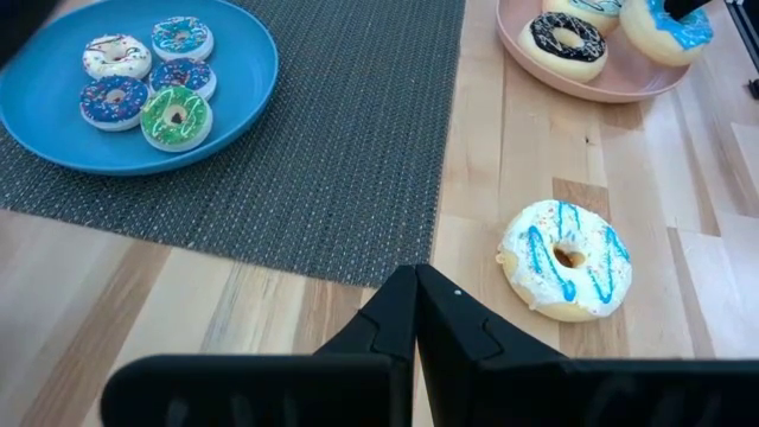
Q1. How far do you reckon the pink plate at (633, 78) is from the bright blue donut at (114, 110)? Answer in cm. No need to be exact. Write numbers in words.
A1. forty-five centimetres

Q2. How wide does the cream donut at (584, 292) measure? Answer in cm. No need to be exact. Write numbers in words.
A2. eight centimetres

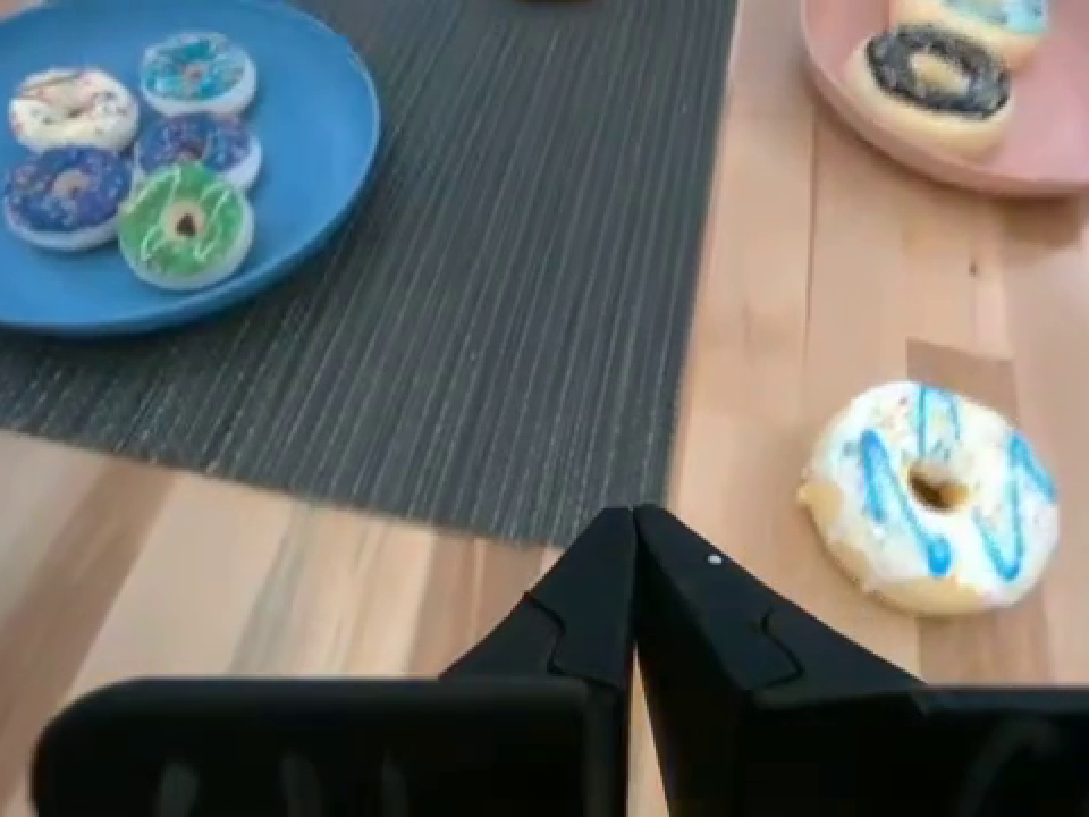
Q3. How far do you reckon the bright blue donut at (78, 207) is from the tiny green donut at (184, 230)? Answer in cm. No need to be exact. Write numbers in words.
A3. five centimetres

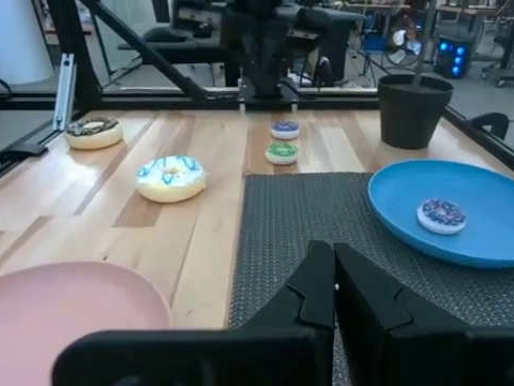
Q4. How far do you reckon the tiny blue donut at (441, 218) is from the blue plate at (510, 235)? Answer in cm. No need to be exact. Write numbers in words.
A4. eight centimetres

